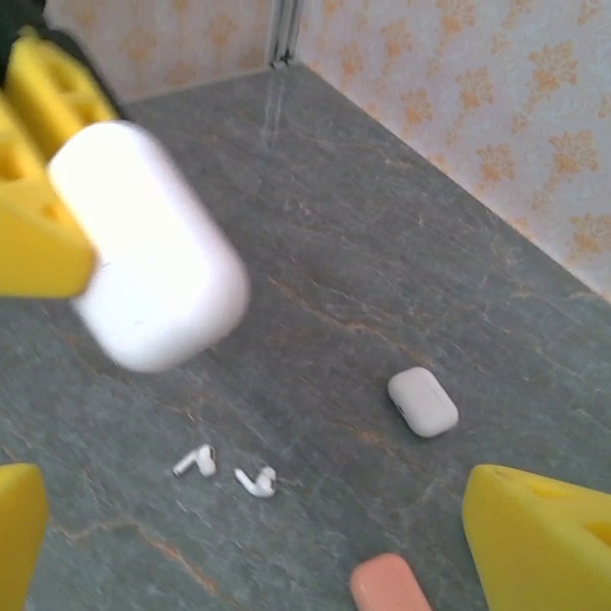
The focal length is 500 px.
Looking at this wrist camera image, in which direction, left or right, would the white case at [168, 289] have to be shifted to sit in line with the gripper?
Options: left | right
=> right
in the image, relative to the white case at [168, 289], is the earbud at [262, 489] left or right?
Options: right | left
=> right
On screen, relative to the earbud, is the white case at [168, 289] up or down?
Options: up | down
=> up
